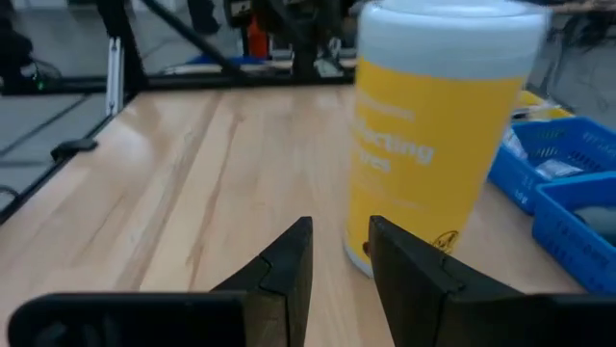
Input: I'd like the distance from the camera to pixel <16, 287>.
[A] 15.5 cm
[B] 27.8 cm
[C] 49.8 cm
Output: [B] 27.8 cm
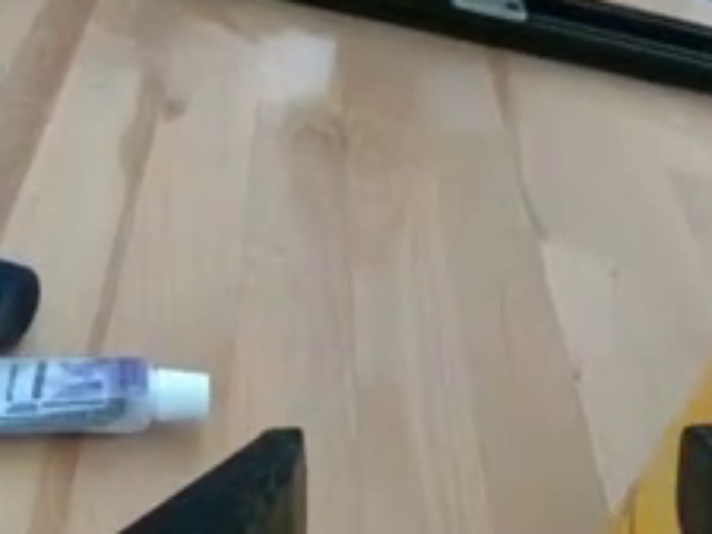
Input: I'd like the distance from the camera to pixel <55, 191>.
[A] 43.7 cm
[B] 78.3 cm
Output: [A] 43.7 cm
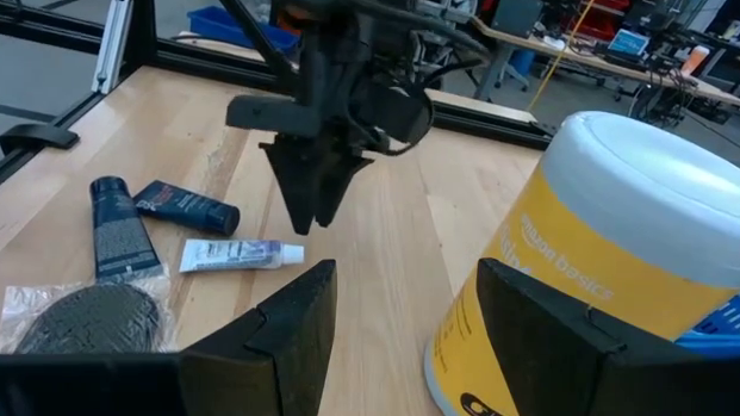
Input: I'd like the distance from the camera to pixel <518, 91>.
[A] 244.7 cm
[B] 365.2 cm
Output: [B] 365.2 cm
